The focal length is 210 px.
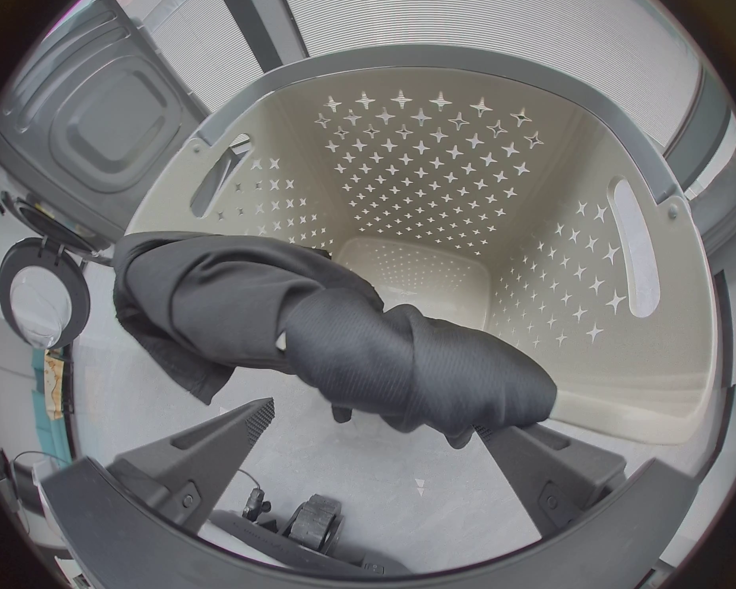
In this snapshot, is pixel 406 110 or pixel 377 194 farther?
pixel 377 194

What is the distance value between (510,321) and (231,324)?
323 millimetres

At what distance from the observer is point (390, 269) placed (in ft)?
1.407

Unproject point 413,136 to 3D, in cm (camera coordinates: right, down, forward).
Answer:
(5.5, -18.9, 20.7)

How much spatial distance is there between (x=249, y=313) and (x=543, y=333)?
25.7cm

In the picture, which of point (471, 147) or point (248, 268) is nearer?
point (248, 268)

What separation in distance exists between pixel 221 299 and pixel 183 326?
0.088 feet

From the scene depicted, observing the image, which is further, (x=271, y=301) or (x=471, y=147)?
(x=471, y=147)

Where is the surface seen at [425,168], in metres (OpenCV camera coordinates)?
(0.078, -0.169, 0.247)

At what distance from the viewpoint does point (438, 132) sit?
0.191 metres

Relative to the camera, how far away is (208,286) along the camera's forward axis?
0.292 feet

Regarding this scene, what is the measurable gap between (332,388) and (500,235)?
1.126ft

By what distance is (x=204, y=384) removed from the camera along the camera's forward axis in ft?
0.418

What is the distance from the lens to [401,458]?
319mm

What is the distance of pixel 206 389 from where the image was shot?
129 millimetres

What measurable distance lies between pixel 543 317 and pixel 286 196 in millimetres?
362

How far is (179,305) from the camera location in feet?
0.265

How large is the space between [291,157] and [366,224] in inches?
8.07

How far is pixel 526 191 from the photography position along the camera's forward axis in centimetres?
20.3

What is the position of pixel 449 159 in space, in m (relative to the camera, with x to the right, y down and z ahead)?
(0.102, -0.169, 0.220)

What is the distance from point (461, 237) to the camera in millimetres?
347

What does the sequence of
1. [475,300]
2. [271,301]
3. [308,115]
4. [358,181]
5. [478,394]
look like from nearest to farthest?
[478,394] → [271,301] → [308,115] → [358,181] → [475,300]

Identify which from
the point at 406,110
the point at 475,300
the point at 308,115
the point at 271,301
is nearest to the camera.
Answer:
the point at 271,301
